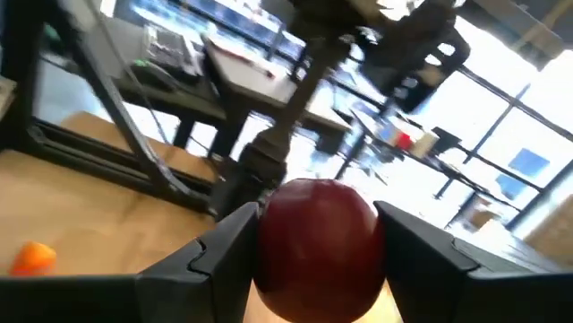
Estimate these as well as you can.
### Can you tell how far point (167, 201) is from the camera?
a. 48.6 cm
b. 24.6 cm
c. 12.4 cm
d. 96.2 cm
a

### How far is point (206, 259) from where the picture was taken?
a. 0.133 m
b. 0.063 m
b

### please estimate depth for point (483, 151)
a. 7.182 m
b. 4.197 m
b

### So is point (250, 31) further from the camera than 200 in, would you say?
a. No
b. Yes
a

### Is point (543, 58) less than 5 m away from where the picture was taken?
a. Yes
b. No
a

